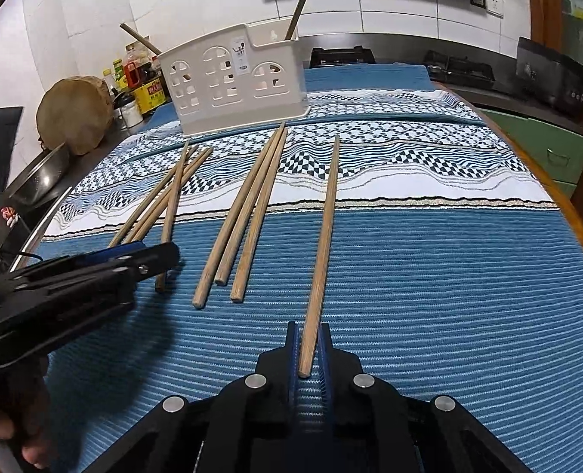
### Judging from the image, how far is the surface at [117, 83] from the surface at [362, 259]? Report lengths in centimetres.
108.2

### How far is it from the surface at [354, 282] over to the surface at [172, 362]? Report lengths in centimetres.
11.5

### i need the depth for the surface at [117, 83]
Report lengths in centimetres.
71.4

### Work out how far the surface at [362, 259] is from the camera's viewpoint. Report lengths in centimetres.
15.5

